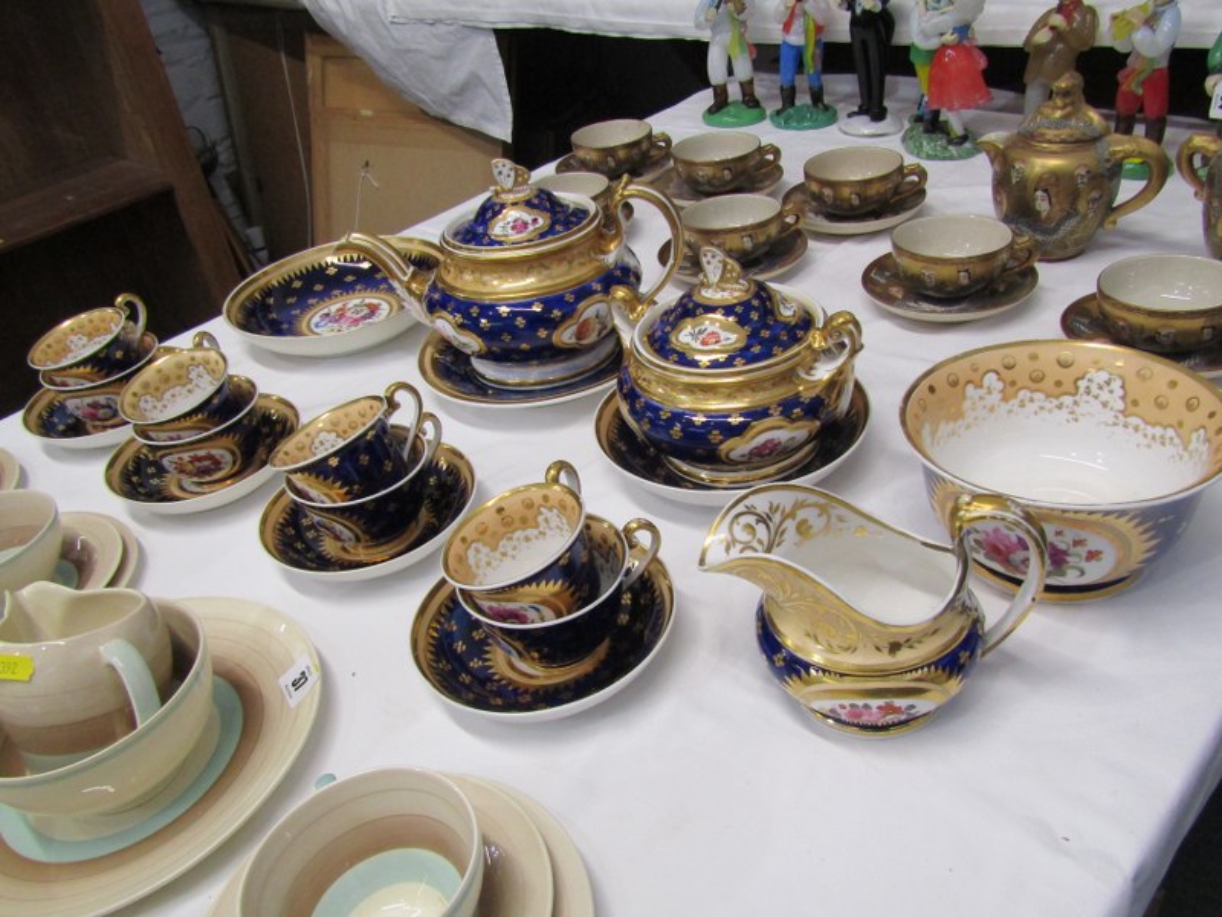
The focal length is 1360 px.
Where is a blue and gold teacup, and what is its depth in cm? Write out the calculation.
Pixel: (582, 622)
Edge pixels: (504, 650), (660, 537)
Apparent size = √((660 - 504)² + (650 - 537)²) = 193 px
Actual size ≈ 10.8 cm
Depth = focal length · actual size / apparent size = 1360 · 10.8 / 193 = 76.1 cm
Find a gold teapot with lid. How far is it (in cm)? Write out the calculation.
Pixel: (1068, 173)
Edge pixels: (993, 196), (1157, 144)
Apparent size = √((1157 - 993)² + (196 - 144)²) = 172 px
Actual size ≈ 13.4 cm
Depth = focal length · actual size / apparent size = 1360 · 13.4 / 172 = 106.0 cm
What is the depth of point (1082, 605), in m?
0.777
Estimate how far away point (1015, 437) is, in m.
0.878
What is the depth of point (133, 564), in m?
0.920
